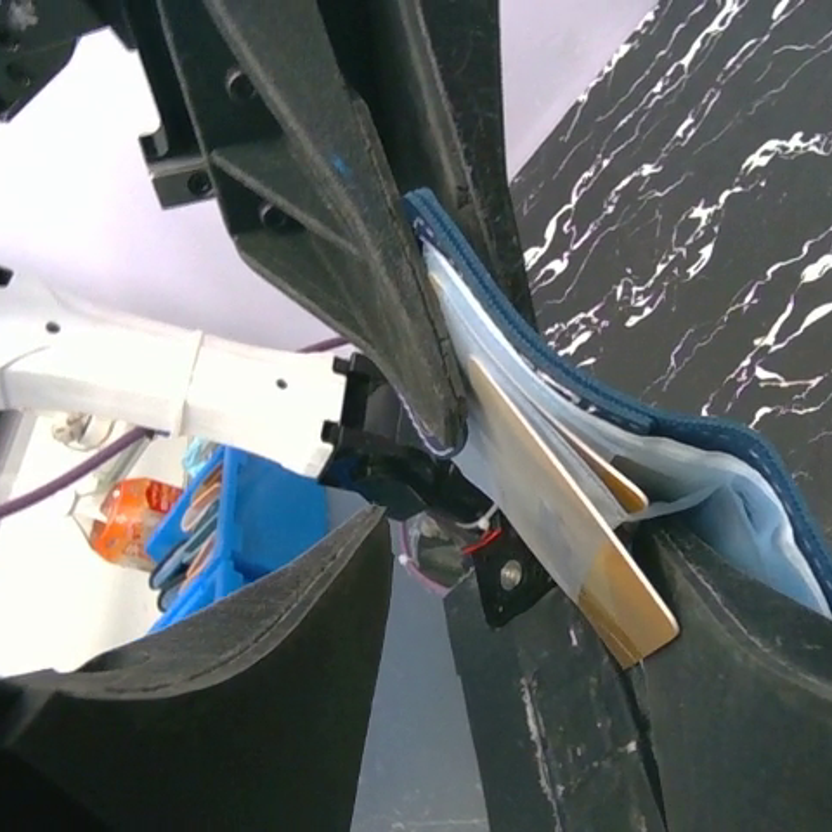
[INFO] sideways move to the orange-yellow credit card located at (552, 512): Right 13 mm.
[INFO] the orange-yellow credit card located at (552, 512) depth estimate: 127 mm.
